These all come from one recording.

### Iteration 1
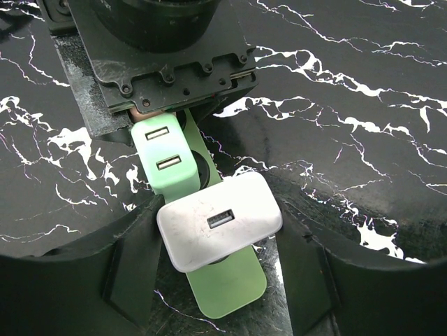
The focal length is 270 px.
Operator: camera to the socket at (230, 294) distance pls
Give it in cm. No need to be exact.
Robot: 19
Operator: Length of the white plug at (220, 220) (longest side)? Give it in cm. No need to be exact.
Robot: 5

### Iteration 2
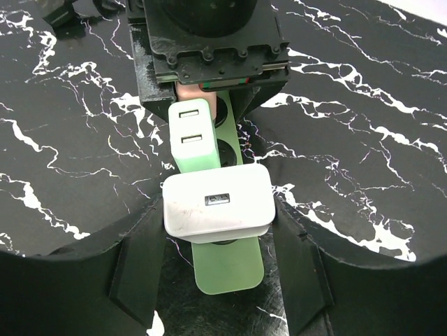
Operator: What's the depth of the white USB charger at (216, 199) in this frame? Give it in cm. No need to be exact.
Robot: 13
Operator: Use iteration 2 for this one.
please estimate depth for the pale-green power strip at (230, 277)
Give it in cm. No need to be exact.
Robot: 18
